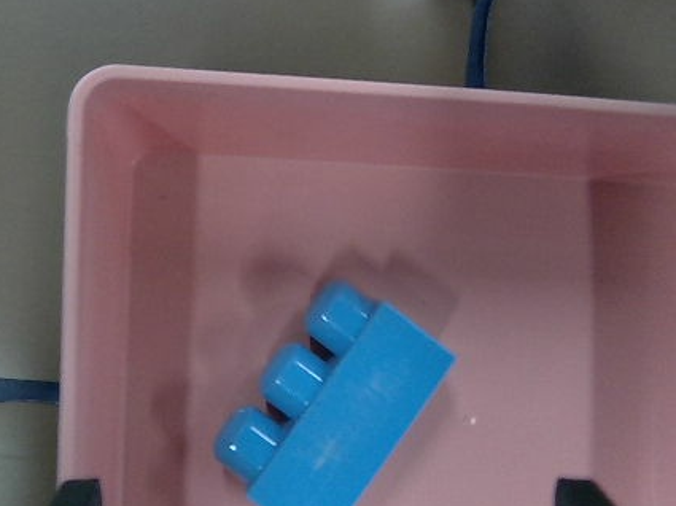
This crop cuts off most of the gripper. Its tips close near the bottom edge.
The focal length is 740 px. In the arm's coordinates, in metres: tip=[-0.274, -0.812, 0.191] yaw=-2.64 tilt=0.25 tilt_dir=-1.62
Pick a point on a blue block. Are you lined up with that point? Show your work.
Blue block: at (352, 404)
Where the gripper would land: (265, 400)
Gap right in the picture ≈ 0.034 m
Gap up in the picture ≈ -0.002 m
Picture right, in the arm's axes = (cos(yaw), sin(yaw)) = (cos(-2.64), sin(-2.64)) = (-0.877, -0.481)
Picture up, in the arm's axes = (-sin(yaw), cos(yaw)) = (0.481, -0.877)
Move = gap right * picture right + gap up * picture up = 0.034 * (-0.877, -0.481) + (-0.002) * (0.481, -0.877) = (-0.031, -0.015) m
Target = tip + move = (-0.274, -0.812) + (-0.031, -0.015) = (-0.305, -0.827) m
Distance to move = sqrt((-0.031)^2 + (-0.015)^2) = 0.034 m
Lined up (within 0.02 m)? 0.034 >= 0.02, so no
